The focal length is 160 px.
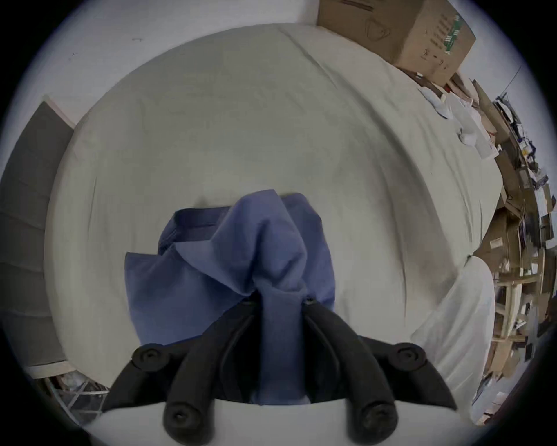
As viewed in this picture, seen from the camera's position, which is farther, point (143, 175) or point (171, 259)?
point (143, 175)

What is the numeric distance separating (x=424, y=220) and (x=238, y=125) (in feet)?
0.952

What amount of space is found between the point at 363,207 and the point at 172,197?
226 millimetres

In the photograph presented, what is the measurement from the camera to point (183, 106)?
0.702ft

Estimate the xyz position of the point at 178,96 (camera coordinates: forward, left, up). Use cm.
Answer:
(22.5, 20.1, 25.4)

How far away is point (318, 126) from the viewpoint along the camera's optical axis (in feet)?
0.641

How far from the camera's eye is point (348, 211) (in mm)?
171

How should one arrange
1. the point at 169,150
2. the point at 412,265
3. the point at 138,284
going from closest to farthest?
the point at 138,284
the point at 412,265
the point at 169,150

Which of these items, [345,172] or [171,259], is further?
[345,172]

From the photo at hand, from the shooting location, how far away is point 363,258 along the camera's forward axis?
163 mm

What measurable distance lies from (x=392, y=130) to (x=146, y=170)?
1.274ft

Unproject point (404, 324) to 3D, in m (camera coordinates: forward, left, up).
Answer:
(0.149, -0.167, -0.133)

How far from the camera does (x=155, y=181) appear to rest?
177mm

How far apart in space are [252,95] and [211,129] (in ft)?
0.306

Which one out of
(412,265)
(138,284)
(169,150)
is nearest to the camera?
(138,284)

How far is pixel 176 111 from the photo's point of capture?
8.32 inches

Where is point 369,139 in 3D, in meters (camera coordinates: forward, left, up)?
(0.194, -0.130, 0.121)

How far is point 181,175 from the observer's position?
17.8cm

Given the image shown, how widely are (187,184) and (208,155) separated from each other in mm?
45

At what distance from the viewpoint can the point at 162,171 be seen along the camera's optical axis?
0.181 meters

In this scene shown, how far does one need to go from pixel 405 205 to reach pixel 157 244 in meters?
0.312

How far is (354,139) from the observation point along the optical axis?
0.192m
